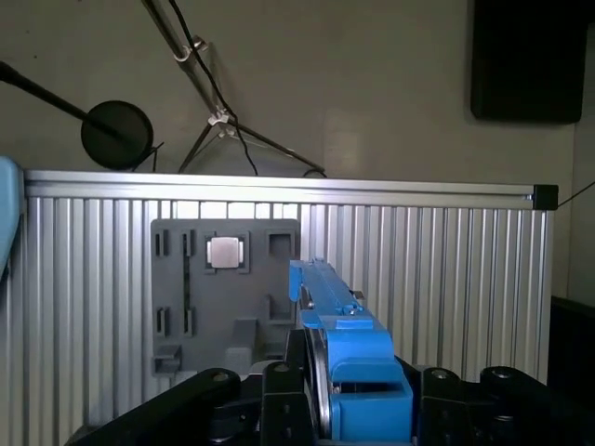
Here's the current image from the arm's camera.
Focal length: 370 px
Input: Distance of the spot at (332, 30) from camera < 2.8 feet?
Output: no
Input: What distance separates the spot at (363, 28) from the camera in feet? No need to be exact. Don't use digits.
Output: four feet
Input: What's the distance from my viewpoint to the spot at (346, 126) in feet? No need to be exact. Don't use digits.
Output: four feet
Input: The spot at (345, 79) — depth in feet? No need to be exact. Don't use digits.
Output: four feet
